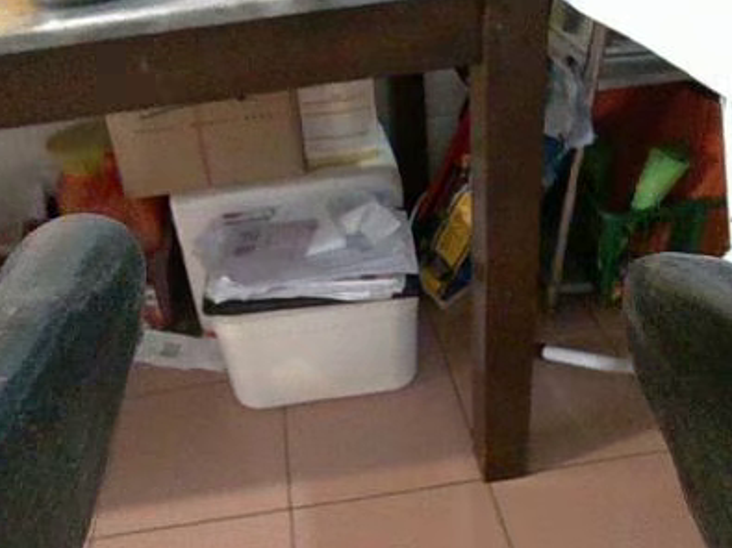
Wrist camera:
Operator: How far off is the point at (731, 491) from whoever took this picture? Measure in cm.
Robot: Roughly 8.2 centimeters from the viewpoint.
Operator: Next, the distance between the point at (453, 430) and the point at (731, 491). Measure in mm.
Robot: It's about 1125 millimeters.
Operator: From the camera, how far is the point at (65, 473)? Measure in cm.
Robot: That's 7.4 centimeters.
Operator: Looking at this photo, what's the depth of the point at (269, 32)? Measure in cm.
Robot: About 67.7 centimeters.
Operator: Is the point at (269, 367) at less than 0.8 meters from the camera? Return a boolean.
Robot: False
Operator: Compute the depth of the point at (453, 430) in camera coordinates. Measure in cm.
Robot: 118.2 centimeters from the camera.
